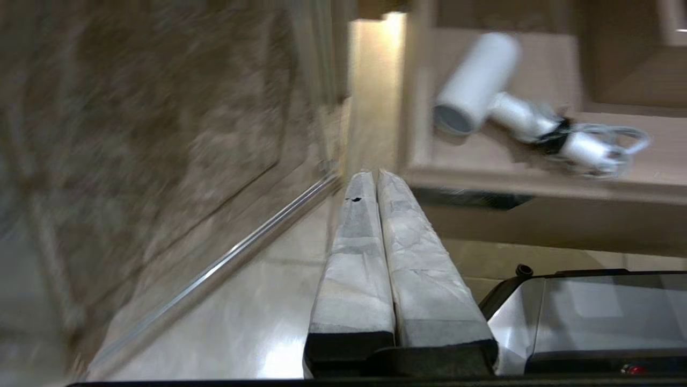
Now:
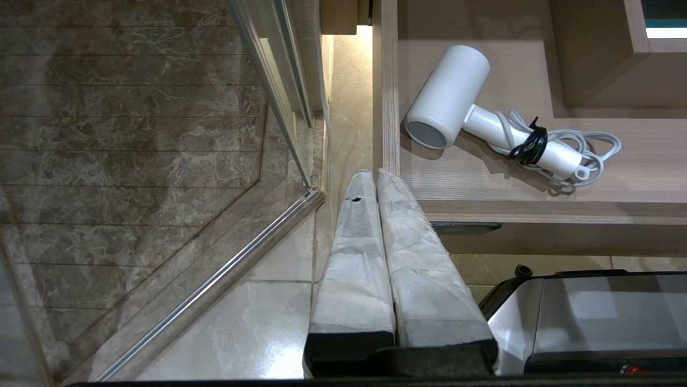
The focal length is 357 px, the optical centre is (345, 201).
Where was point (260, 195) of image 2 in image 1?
[278, 177]
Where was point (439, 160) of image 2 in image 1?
[462, 146]
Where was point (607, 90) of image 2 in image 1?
[637, 85]
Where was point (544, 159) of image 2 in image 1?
[570, 150]
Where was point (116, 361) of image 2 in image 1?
[132, 327]
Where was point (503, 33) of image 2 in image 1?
[533, 25]
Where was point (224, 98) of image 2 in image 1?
[248, 80]
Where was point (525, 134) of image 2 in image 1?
[550, 124]
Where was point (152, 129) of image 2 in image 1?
[176, 106]
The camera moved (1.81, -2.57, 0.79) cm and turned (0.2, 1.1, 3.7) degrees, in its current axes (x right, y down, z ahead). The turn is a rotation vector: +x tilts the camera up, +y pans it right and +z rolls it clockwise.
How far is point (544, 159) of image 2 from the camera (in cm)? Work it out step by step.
Same point in image 1: (570, 150)
Lens distortion: small
Corrected for the turn = (570, 150) rotated by (-0.2, -1.1, -3.7) degrees = (557, 138)
Disparity in y = 138 − 159 = -21 px
Pixels from centre = 138 − 201 = -63 px
Depth = (focal length × move down − pixels from centre × move ahead) ÷ disparity = (357 × (-2.57) − (-63) × 0.79) ÷ (-21) = (-917.49 − (-49.77)) ÷ (-21) = -867.72 ÷ (-21) = 41.3 cm
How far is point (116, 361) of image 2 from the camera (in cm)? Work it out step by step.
Same point in image 1: (132, 327)
Lens distortion: small
Corrected for the turn = (132, 327) rotated by (-0.2, -1.1, -3.7) degrees = (131, 344)
Disparity in y = 344 − 361 = -17 px
Pixels from centre = 344 − 201 = 143 px
Depth = (focal length × move down − pixels from centre × move ahead) ÷ disparity = (357 × (-2.57) − 143 × 0.79) ÷ (-17) = (-917.49 − 112.97) ÷ (-17) = -1030.46 ÷ (-17) = 60.6 cm
